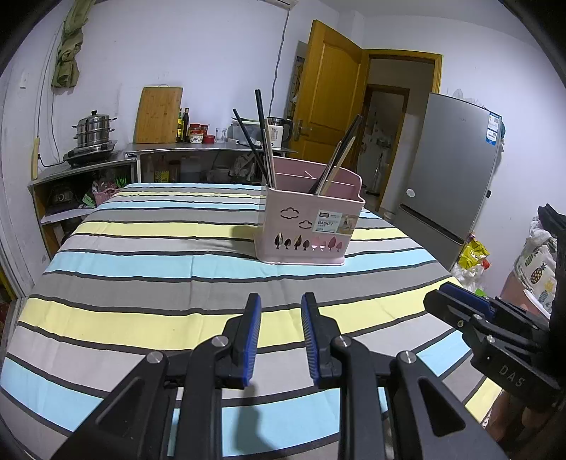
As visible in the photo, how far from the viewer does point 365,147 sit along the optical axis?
3.424m

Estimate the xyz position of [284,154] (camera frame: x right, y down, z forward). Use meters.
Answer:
(0.031, -0.654, 1.510)

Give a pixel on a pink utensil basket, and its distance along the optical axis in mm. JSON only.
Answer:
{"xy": [304, 226], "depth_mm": 301}

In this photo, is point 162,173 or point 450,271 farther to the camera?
point 162,173

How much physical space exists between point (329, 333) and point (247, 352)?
0.114ft

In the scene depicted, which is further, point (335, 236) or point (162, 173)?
point (162, 173)

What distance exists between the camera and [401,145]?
2.504 meters

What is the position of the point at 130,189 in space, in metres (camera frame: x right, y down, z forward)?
(-0.435, -0.156, 0.508)

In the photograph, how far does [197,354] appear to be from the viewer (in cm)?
7.2

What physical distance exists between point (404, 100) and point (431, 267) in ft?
10.193

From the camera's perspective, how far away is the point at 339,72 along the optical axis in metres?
1.429

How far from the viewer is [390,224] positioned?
1.741 feet

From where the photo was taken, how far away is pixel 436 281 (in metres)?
0.334

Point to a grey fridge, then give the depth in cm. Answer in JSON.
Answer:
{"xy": [449, 170], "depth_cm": 87.6}

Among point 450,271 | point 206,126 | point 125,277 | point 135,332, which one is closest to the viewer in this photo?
point 135,332

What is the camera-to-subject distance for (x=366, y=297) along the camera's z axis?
28.4cm

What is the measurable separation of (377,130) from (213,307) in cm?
427.8

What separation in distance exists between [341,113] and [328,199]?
6.183ft

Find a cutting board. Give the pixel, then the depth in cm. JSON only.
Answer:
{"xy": [159, 115], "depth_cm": 117.5}

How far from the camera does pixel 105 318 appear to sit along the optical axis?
0.555 feet

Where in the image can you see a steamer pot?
(93,133)
